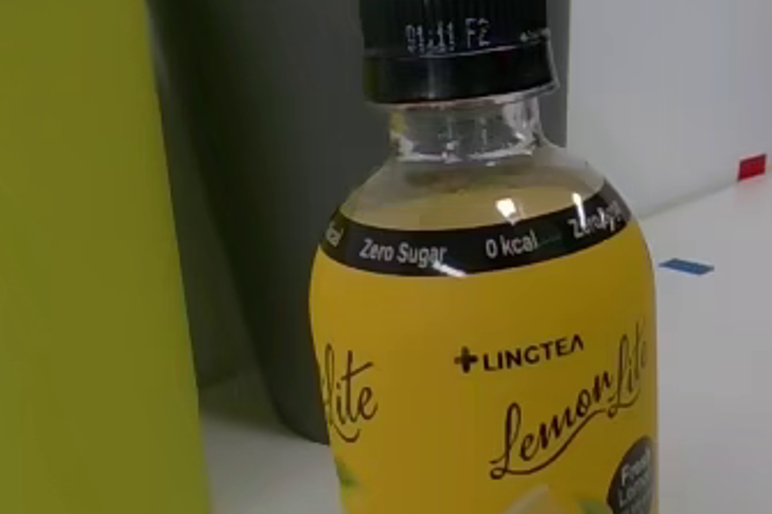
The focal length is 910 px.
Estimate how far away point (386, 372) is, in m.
0.147
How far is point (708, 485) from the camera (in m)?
0.378
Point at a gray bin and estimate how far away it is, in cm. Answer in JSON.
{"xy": [286, 144], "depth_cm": 36.6}
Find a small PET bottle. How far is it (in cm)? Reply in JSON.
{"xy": [496, 501], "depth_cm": 15.1}
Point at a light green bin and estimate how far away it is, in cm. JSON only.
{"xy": [28, 298], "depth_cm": 27.6}
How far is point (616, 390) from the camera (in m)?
0.150
